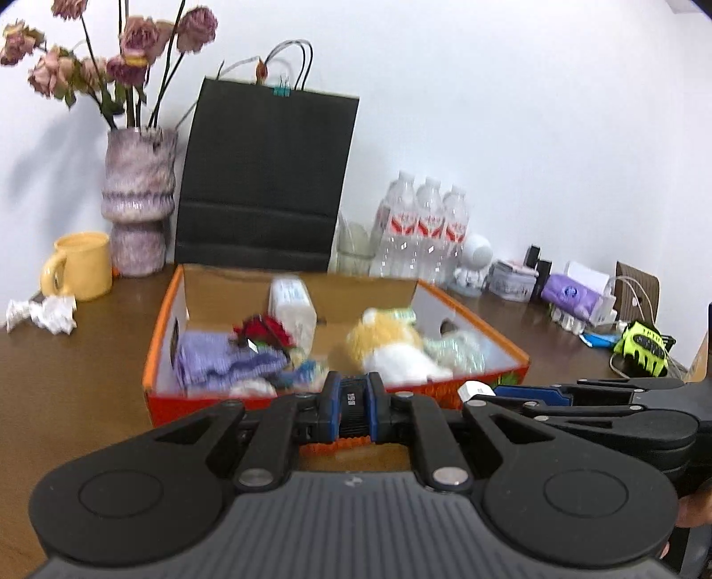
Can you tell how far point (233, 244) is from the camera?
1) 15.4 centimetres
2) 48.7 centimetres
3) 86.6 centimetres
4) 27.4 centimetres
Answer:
2
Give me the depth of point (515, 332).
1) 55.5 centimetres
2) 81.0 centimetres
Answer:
1
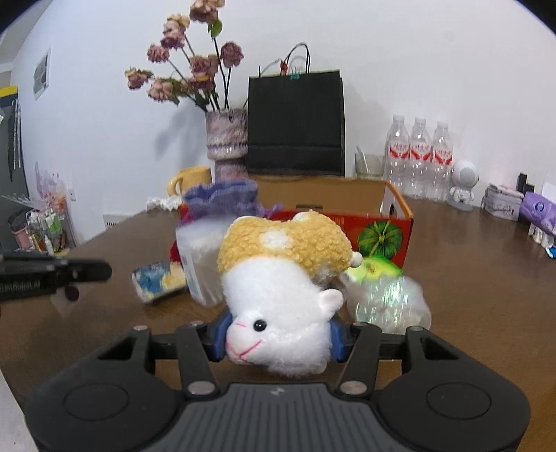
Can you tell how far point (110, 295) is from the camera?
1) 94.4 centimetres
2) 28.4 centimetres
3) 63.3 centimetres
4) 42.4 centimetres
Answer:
2
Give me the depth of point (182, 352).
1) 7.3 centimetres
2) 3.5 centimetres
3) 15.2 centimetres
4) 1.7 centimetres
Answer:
1
